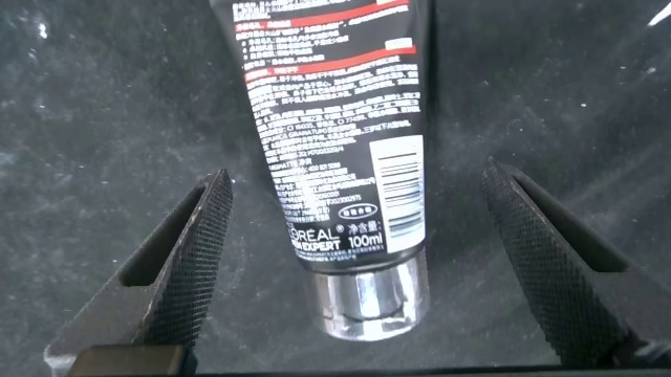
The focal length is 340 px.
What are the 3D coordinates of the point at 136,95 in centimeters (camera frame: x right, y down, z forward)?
(-7.2, -3.4, 12.6)

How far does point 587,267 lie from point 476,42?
88 mm

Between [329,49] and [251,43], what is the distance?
2.6 centimetres

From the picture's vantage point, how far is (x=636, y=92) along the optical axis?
0.135 metres

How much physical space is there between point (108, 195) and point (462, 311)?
17.3 centimetres

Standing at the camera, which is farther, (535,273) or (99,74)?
(99,74)

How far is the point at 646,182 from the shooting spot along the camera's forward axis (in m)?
0.150

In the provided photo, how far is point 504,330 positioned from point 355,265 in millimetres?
121

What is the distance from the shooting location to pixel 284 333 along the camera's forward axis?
0.170 meters

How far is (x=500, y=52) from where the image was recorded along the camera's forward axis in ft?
0.416

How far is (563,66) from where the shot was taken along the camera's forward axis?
130 mm

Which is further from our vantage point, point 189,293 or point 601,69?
point 601,69

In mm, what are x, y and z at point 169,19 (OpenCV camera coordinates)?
(-56, -59, 117)

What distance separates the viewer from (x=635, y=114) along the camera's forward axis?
0.454ft

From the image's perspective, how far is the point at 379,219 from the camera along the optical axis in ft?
0.354

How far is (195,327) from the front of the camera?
8.4 cm

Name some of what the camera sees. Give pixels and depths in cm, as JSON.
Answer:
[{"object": "black squeeze tube", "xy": [337, 157], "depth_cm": 10.8}]

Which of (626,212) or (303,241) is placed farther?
(626,212)
